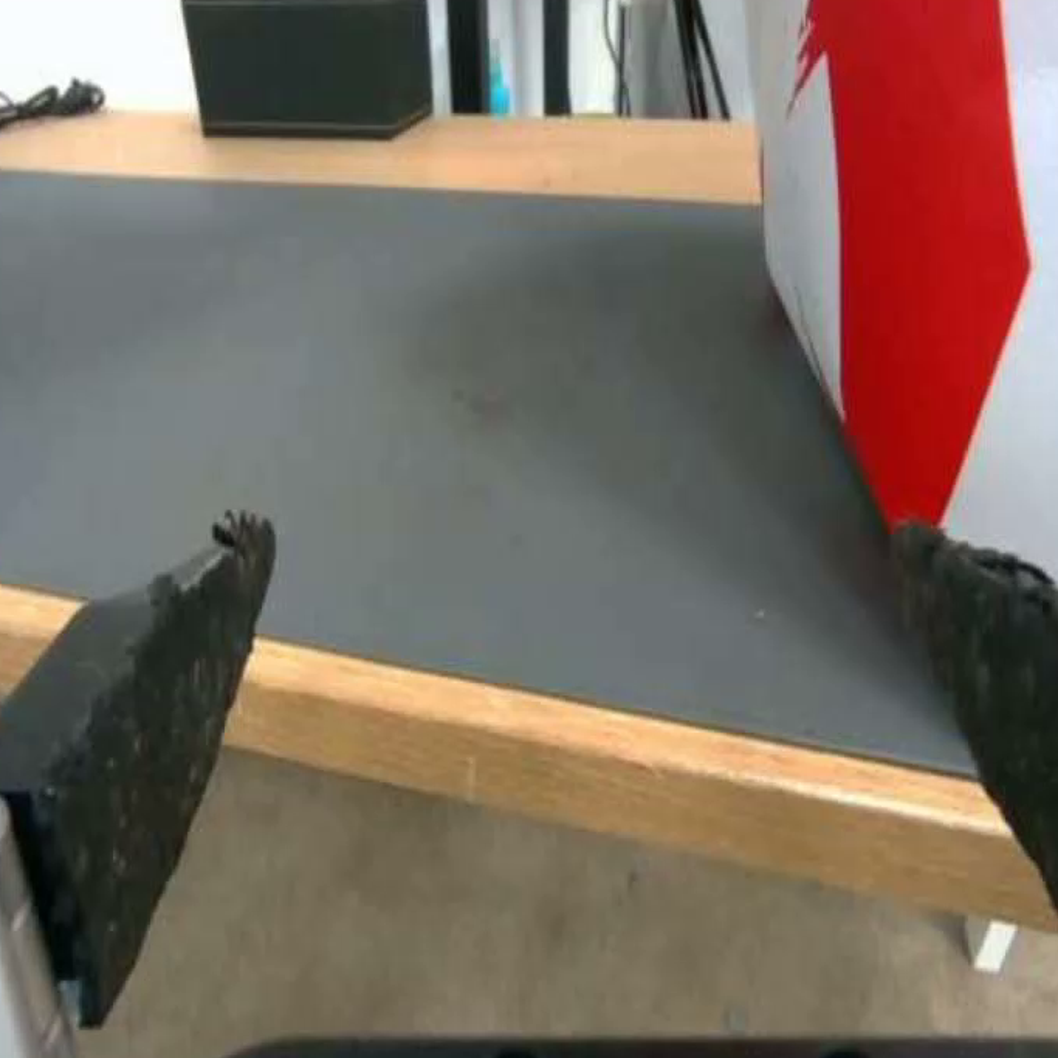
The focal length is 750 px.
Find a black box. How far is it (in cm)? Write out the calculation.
Pixel: (287, 61)
Edge pixels: (192, 63), (429, 63)
Size in the image = 429 − 192 = 237 px
Actual size ≈ 22.5 cm
Distance from the camera = focal length × actual size ÷ size in the image = 750 × 22.5 ÷ 237 = 71.2 cm
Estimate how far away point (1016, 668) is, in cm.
9.8
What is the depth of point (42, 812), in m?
0.073
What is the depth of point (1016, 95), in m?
0.143
